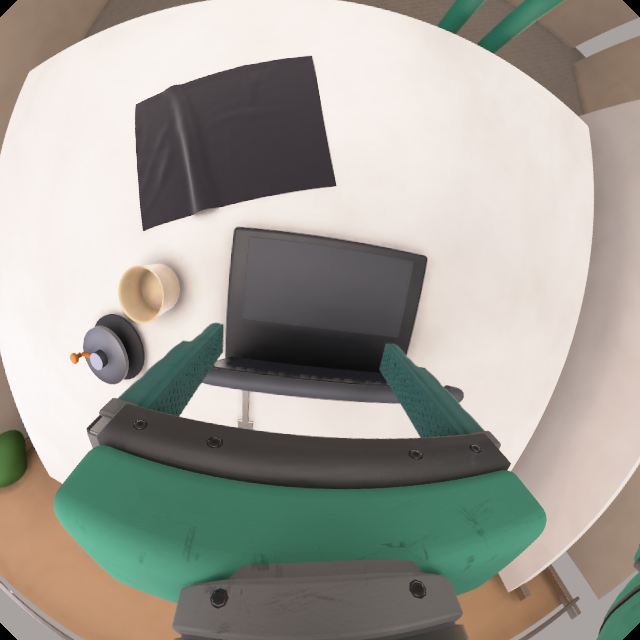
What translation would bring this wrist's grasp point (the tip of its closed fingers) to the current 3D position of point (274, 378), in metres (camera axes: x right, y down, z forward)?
(-0.027, 0.028, 0.016)

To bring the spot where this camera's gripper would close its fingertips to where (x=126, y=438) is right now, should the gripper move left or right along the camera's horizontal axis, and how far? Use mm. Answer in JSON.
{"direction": "left", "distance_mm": 41}

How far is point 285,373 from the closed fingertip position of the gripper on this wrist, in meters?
0.111

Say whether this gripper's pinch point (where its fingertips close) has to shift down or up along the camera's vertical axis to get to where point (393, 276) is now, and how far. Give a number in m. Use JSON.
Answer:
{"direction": "up", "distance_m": 0.096}

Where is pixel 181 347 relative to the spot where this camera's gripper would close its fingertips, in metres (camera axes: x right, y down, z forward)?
(-0.069, -0.006, -0.066)

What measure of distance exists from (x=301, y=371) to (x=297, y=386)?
126 mm

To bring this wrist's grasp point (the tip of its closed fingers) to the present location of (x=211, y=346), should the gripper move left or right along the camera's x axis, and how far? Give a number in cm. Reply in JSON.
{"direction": "left", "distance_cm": 6.0}

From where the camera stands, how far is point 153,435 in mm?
59

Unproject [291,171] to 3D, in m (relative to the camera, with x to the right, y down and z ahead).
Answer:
(-0.048, -0.252, 0.402)

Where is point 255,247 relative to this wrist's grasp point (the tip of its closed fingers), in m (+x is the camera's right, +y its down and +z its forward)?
(-0.092, -0.139, 0.203)

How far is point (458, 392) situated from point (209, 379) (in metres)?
0.240

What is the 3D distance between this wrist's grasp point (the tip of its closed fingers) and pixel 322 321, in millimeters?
245

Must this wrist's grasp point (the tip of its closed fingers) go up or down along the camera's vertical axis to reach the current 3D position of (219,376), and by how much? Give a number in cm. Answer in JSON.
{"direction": "down", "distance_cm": 2.6}

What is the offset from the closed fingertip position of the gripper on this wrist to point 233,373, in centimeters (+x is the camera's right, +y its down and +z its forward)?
(-6.2, 2.4, 1.2)

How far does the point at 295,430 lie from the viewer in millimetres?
540

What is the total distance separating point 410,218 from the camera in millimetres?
436

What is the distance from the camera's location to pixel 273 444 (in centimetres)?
6.8

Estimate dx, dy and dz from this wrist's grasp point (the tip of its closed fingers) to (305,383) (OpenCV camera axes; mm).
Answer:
(0, 32, 17)

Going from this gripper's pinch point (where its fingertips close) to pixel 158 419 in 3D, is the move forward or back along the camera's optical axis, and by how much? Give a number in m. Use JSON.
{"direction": "back", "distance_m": 0.141}

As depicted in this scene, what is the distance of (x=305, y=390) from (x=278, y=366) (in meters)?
0.159
